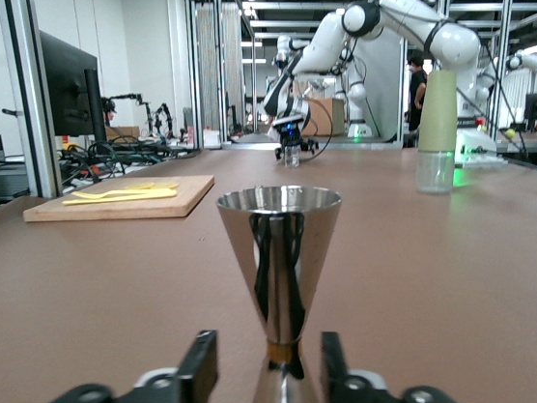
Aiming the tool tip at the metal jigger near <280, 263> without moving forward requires one centimetre right and five centimetres up.
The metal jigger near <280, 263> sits twelve centimetres from the camera.
